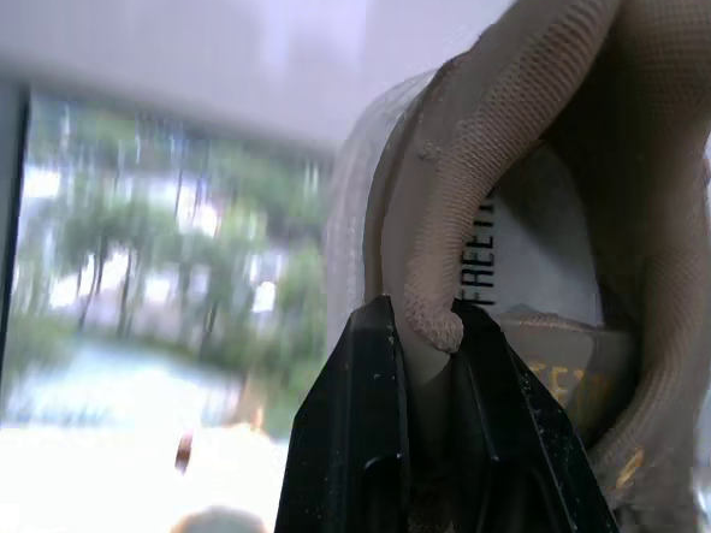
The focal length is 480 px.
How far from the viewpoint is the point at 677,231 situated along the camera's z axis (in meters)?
0.089

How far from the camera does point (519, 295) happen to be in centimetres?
10.6

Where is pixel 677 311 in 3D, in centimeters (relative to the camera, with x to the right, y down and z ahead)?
(6.0, 0.8, 8.5)

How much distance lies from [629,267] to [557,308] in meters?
0.018

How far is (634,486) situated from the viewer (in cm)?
8.6

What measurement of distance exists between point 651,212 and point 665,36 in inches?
1.50

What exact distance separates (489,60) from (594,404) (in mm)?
67

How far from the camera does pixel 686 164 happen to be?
0.084m

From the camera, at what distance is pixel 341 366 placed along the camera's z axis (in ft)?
0.228

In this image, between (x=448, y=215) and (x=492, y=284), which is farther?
(x=492, y=284)

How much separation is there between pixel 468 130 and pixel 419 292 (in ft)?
0.084

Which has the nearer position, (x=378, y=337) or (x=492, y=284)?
(x=378, y=337)

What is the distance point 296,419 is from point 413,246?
0.032m

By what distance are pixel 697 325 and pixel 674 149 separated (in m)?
0.032

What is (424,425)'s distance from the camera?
7.5cm

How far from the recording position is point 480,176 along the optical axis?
7.4cm

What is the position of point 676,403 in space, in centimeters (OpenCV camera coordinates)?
(5.8, 2.5, 8.2)

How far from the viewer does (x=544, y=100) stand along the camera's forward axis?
0.067 m

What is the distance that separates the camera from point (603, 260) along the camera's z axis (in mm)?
109

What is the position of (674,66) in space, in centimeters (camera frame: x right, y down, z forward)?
(4.7, -3.0, 6.8)

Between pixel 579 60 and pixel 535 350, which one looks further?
pixel 535 350
